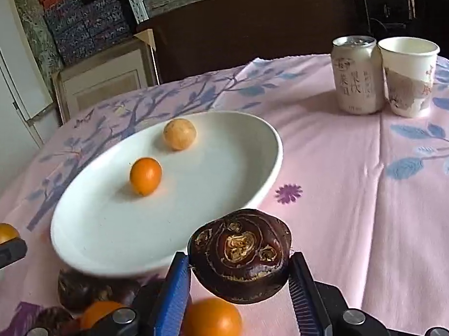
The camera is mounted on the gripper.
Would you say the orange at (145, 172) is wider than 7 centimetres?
No
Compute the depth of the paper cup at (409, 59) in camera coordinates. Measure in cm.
Estimated at 25.9 centimetres.
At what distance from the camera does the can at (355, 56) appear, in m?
Somewhere near 0.300 metres.
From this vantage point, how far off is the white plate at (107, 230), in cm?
28.9 centimetres or so.
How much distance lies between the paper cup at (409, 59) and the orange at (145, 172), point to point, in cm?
About 30.7 centimetres apart.
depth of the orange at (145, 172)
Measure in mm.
Close to 307 millimetres.
